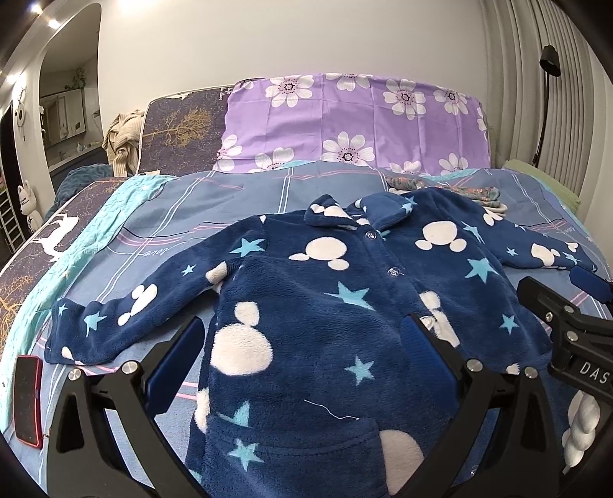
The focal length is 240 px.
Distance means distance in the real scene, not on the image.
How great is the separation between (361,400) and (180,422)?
0.523 ft

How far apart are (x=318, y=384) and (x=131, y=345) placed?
0.23 metres

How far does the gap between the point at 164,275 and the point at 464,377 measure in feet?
1.21

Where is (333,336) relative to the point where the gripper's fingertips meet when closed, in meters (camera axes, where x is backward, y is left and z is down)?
(-0.068, -0.027, 0.041)

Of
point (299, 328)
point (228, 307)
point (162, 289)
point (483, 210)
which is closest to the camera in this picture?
point (299, 328)

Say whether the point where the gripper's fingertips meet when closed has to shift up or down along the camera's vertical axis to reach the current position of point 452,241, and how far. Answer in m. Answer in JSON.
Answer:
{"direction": "up", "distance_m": 0.048}

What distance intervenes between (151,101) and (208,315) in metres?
1.37

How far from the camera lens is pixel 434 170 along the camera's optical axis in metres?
0.97

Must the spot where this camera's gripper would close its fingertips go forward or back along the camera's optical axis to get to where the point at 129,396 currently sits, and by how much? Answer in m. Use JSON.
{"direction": "back", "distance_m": 0.082}

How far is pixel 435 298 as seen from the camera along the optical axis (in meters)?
0.24

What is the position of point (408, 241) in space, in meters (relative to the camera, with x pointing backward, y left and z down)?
(-0.354, -0.167, -0.014)

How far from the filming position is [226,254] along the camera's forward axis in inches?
13.12

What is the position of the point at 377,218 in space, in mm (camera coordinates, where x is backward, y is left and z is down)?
(-385, -126, -53)

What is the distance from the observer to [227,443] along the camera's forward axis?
0.399 feet

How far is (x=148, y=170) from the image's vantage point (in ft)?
3.21

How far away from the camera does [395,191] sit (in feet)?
2.07

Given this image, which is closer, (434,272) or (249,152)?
(434,272)

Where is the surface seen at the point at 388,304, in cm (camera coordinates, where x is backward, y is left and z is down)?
(-24.5, -9.3, 6.0)

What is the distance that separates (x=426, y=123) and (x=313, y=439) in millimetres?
1292

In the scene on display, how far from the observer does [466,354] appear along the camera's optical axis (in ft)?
0.58

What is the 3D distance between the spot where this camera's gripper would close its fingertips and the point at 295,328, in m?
0.09

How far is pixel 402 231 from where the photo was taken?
1.220ft

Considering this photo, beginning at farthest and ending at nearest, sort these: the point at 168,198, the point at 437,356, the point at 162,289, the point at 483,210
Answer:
the point at 168,198, the point at 483,210, the point at 162,289, the point at 437,356

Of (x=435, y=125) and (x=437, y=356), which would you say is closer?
(x=437, y=356)

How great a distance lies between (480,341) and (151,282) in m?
0.44

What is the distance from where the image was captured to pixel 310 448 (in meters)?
0.12
